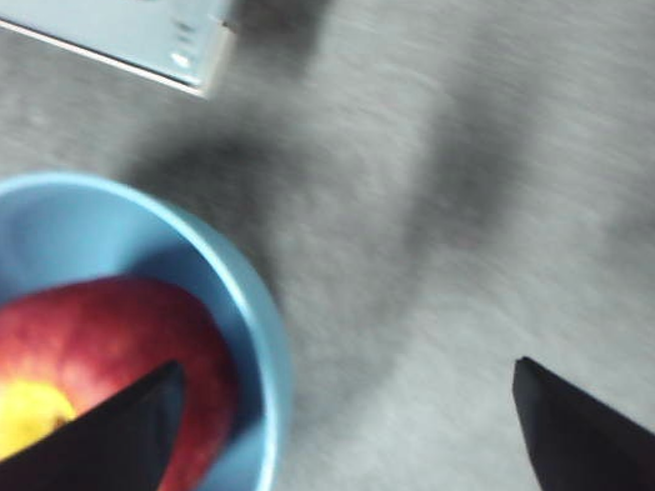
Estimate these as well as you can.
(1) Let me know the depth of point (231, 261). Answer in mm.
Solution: ~146 millimetres
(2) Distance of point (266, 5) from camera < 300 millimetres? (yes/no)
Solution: yes
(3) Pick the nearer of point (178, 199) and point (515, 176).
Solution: point (515, 176)
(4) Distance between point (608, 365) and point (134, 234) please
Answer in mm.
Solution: ~155 millimetres
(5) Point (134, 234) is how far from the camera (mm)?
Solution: ~189 millimetres
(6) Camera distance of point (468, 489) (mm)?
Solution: ~180 millimetres
